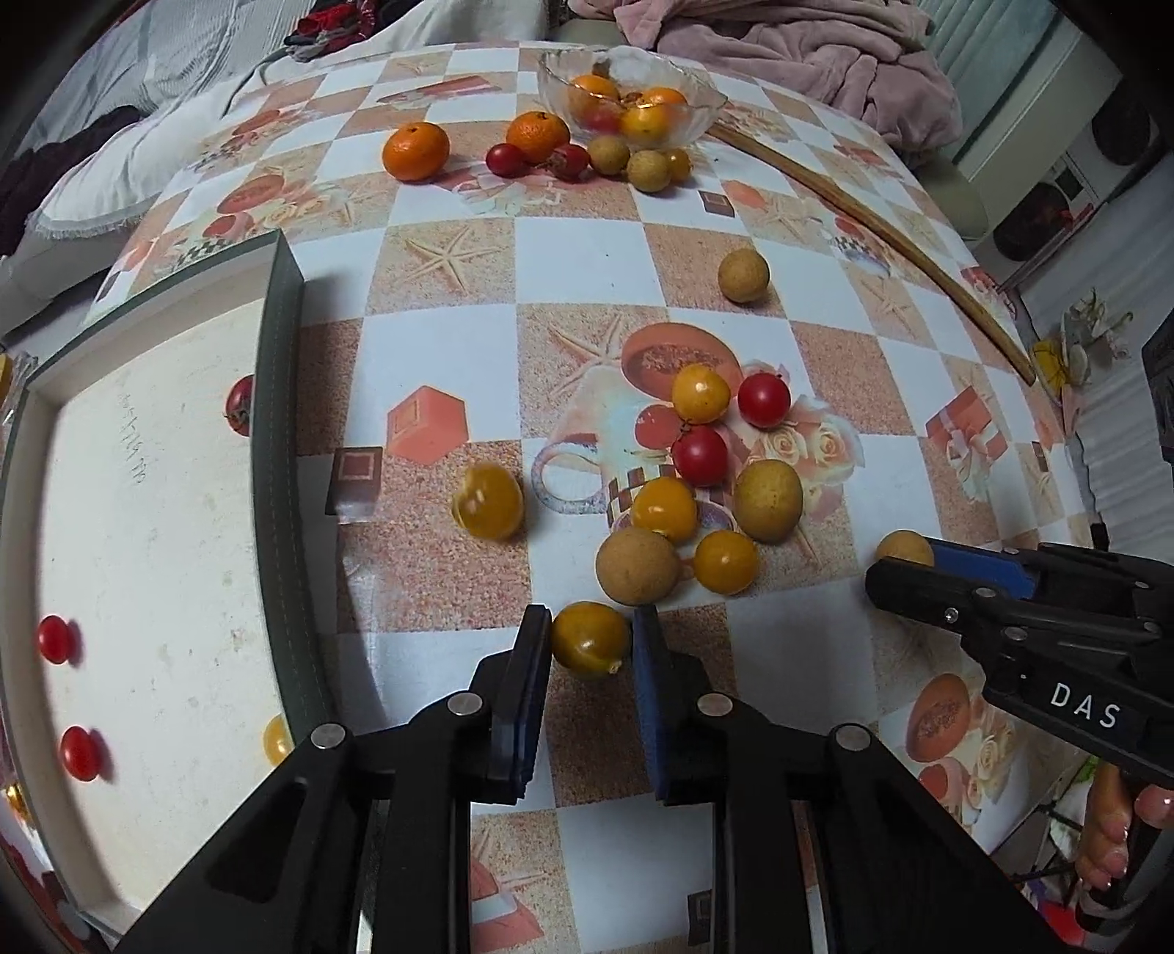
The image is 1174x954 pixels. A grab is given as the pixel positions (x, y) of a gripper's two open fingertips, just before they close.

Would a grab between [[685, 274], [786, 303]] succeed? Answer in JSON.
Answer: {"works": true}

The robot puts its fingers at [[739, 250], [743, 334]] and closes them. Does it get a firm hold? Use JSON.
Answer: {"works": true}

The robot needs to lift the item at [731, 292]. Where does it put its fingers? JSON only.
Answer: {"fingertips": [[696, 263], [778, 312]]}

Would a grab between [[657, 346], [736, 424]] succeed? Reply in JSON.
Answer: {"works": false, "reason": "slips"}

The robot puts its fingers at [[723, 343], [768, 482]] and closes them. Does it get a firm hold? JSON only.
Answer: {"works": true}

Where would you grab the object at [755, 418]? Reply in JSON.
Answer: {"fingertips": [[717, 369], [794, 445]]}

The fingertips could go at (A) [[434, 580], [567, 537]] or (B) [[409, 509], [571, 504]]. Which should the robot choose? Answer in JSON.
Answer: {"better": "B", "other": "slips"}

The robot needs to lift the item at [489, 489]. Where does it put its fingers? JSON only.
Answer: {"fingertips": [[423, 522], [555, 492]]}

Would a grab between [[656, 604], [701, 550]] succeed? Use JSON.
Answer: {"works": false, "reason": "too_narrow"}

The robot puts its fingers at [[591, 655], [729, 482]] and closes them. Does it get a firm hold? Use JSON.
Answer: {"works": false, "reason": "blocked"}

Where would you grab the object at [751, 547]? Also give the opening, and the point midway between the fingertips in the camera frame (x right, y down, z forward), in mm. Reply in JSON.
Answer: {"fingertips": [[582, 639], [740, 501]], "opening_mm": 75, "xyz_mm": [26, 22, 148]}

